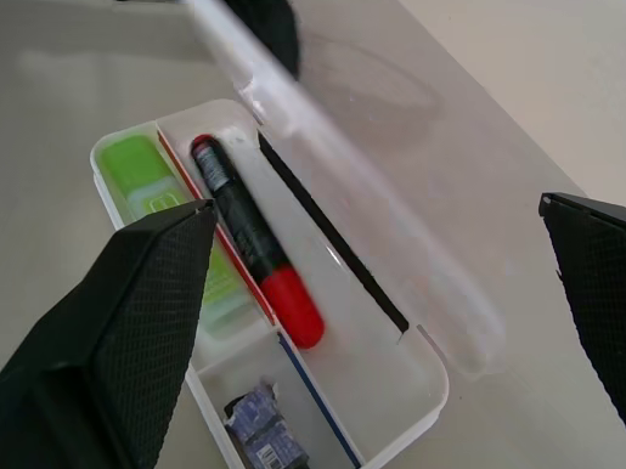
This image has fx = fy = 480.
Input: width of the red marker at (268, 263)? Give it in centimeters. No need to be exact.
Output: 2 centimetres.
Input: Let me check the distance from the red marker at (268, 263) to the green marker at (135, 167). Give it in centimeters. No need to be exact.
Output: 10 centimetres.
